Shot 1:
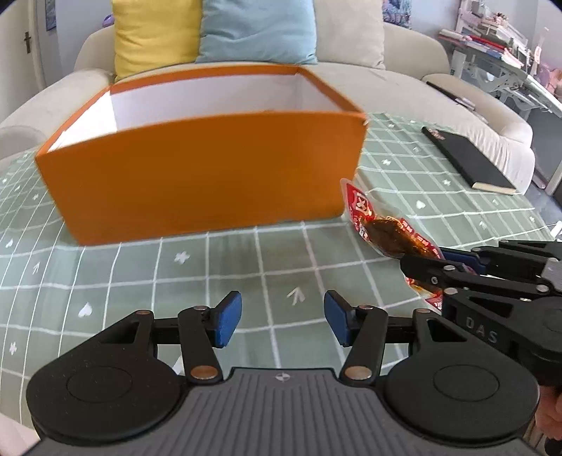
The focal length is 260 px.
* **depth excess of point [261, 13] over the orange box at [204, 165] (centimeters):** 50
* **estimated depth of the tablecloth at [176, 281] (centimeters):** 21
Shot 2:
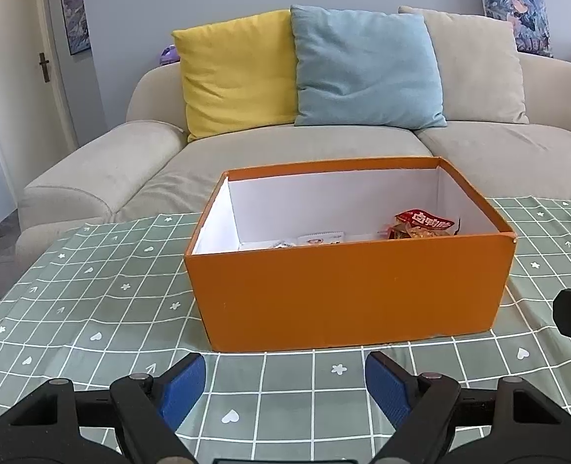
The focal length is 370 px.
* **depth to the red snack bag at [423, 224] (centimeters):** 39
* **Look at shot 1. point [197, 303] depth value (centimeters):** 20
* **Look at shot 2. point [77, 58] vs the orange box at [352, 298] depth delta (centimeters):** 193
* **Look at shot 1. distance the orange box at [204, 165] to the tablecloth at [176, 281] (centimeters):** 10
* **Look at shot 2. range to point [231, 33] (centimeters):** 105
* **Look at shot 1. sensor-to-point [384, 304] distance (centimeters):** 21
